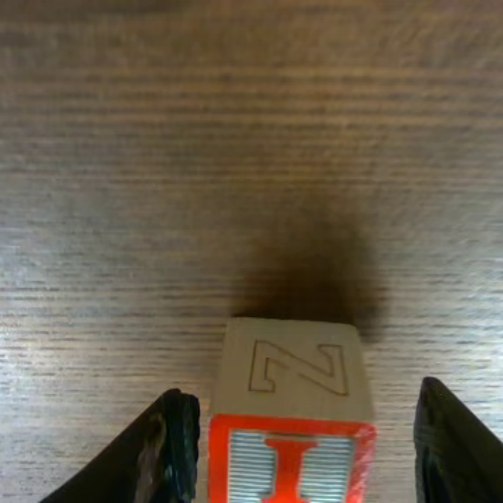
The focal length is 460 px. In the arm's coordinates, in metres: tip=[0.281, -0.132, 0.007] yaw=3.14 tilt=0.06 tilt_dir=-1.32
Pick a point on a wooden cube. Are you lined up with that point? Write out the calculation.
Wooden cube: pixel (294, 432)
Where the gripper would land: (286, 412)
Error right in the image ≈ 0.002 m
Error up in the image ≈ 0.007 m, ignoring height (the point only appears below the landing spot because of the viewpoint)
Image right, in the arm's axes = (cos(yaw), sin(yaw)) = (cos(3.14), sin(3.14)) = (-1.000, 0.002)
Image up, in the arm's axes = (-sin(yaw), cos(yaw)) = (-0.002, -1.000)
Move = error right × image right + error up × image up = 0.002 × (-1.000, 0.002) + 0.007 × (-0.002, -1.000) = (-0.002, -0.007) m
Goal = tip + move = (0.281, -0.132) + (-0.002, -0.007) = (0.279, -0.139) m
Length of the move = √((-0.002)² + (-0.007)²) = 0.007 m
Lined up (within 0.02 m)? 0.007 < 0.02, so yes
